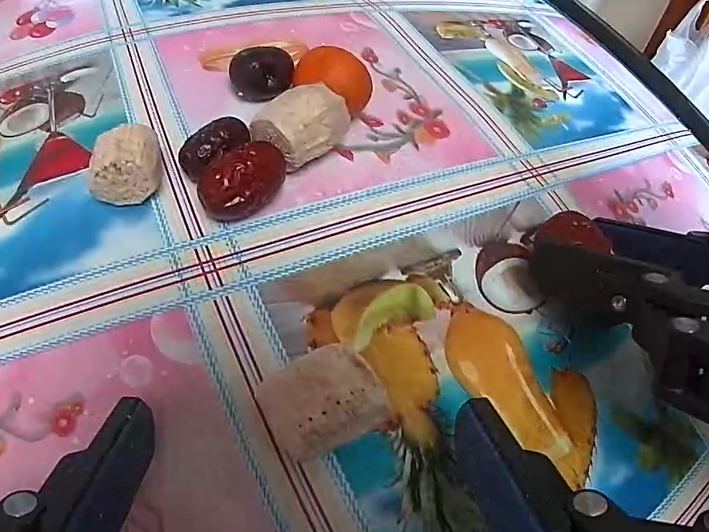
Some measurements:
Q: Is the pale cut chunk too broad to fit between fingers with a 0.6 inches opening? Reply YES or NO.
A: YES
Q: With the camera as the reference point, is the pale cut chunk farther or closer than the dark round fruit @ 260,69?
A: closer
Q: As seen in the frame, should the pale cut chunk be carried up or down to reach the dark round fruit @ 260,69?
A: up
